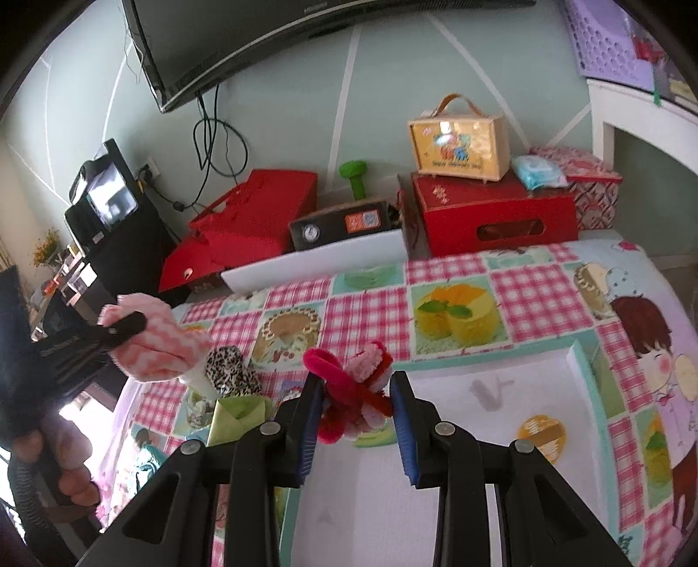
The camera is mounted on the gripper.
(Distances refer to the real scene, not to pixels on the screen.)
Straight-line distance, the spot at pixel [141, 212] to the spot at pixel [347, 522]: 0.918 meters.
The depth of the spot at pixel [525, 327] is 0.265 meters.
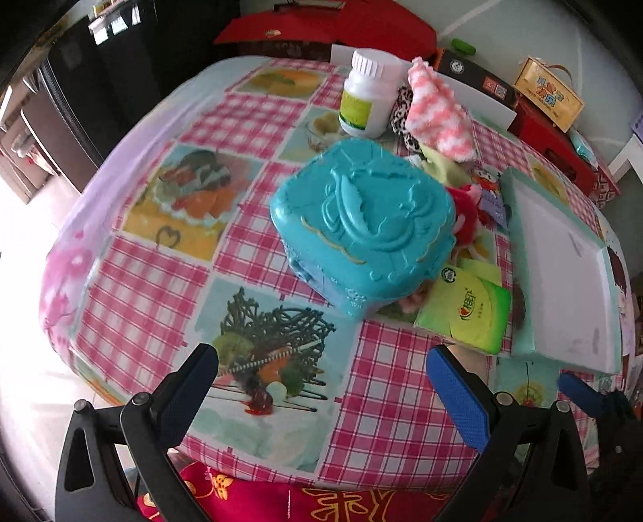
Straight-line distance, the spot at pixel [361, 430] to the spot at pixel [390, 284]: 0.106 meters.
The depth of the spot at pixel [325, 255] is 0.099 meters.
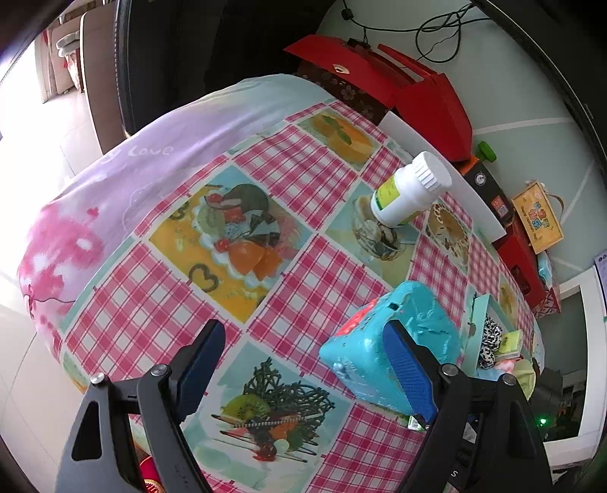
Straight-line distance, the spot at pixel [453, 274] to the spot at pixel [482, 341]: 0.111 meters.
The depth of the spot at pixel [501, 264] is 0.377 meters.
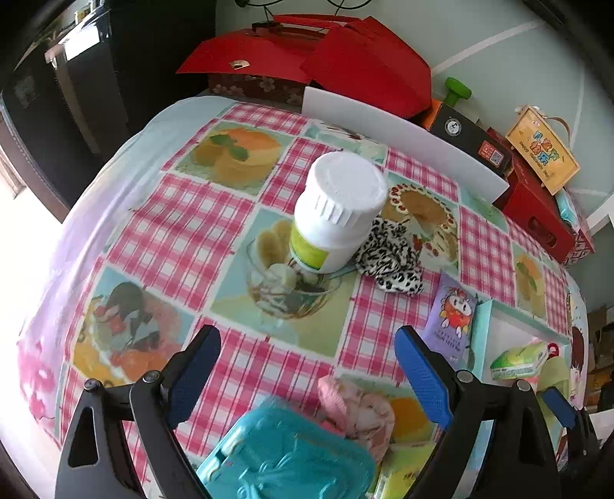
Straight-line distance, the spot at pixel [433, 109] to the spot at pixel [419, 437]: 0.419 meters.
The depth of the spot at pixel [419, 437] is 0.152 meters.
